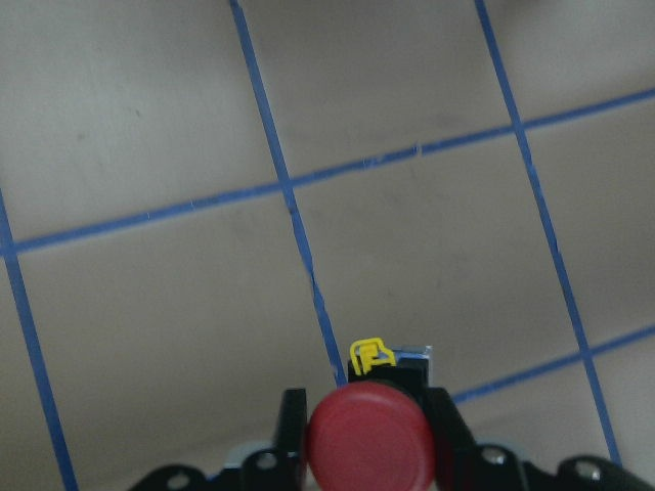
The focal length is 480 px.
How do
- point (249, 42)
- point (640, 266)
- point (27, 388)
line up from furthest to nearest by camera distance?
1. point (640, 266)
2. point (249, 42)
3. point (27, 388)

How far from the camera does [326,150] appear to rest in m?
0.44

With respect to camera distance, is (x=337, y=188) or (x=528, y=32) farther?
(x=528, y=32)

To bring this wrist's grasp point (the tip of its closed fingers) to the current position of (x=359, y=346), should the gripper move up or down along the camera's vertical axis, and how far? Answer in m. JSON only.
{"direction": "up", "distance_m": 0.020}

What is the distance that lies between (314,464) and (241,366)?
0.966 ft

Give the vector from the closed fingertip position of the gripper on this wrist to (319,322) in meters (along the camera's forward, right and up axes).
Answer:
(0.270, -0.021, -0.012)

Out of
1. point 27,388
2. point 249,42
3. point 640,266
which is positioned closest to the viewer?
point 27,388

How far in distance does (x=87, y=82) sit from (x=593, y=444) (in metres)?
0.58

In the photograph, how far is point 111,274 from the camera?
408mm

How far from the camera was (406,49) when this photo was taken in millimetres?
465

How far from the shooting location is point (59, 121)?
41.2 centimetres

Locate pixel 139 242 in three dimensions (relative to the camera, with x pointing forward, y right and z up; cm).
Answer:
(41.4, -16.5, 0.2)

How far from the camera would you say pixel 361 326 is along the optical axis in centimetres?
43.6

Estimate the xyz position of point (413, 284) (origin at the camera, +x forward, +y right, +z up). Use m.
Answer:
(0.446, 0.079, -0.037)

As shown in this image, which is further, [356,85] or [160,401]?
[356,85]

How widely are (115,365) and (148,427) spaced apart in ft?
0.20

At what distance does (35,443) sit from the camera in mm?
389

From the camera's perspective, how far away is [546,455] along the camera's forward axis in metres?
0.45

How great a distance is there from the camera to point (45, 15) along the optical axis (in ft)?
1.37

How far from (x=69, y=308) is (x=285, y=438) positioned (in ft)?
1.14

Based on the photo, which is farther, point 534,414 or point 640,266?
point 640,266

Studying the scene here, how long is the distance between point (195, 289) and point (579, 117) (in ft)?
1.36

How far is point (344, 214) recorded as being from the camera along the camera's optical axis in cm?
44.2

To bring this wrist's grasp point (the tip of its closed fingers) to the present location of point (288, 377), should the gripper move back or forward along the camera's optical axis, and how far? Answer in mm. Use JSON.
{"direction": "forward", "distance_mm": 262}

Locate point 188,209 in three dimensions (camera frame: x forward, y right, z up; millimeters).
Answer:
(422, -125, 32)

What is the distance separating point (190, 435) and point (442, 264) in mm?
272

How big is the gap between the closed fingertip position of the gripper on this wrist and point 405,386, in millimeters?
18
